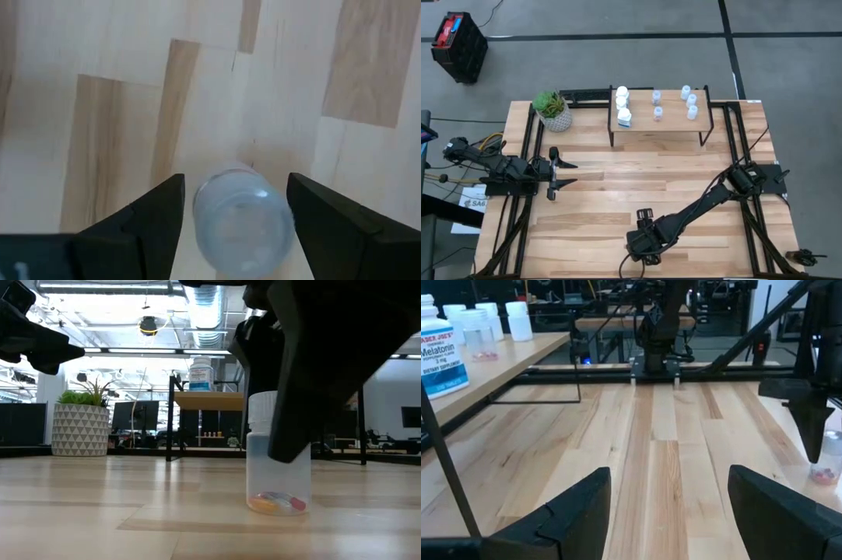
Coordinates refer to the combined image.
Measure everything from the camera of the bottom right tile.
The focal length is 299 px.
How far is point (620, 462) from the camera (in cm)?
43.5
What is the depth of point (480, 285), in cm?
327.1
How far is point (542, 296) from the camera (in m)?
3.356
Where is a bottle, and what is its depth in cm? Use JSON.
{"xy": [829, 457], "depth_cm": 35.8}
